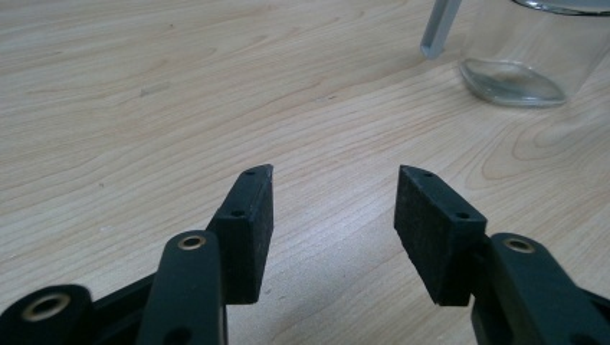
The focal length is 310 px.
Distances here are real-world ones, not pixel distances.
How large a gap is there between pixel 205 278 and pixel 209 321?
0.035ft

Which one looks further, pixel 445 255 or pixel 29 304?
pixel 445 255

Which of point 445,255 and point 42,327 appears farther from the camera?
point 445,255

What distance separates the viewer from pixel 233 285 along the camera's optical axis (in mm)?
82

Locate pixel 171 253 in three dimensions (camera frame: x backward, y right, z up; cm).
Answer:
(-6.5, -2.8, -1.7)

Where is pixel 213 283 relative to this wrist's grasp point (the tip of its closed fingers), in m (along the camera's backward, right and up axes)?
(0.057, -0.026, -0.013)

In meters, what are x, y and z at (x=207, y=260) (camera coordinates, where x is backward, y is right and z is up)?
(-0.063, -0.020, -0.018)

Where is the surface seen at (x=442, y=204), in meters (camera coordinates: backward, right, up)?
(-0.080, 0.035, -0.008)

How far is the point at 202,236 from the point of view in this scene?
7.1 cm

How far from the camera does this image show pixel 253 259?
8.0 centimetres

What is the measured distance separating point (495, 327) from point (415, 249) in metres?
0.031

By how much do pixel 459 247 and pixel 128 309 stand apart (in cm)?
7.5

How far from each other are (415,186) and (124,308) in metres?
0.079

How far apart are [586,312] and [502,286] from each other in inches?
0.48

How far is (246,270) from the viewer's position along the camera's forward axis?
0.265 feet

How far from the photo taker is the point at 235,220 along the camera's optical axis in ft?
0.247

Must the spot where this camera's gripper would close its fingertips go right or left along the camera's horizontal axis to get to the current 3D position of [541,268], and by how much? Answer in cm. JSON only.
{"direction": "right", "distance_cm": 3.6}

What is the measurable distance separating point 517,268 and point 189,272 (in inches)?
2.48

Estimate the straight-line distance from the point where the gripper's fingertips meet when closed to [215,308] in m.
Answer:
0.068

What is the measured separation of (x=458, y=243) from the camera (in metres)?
0.074

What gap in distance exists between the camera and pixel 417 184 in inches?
3.61

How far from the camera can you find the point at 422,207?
0.087 meters

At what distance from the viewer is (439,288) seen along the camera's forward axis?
7.9 cm
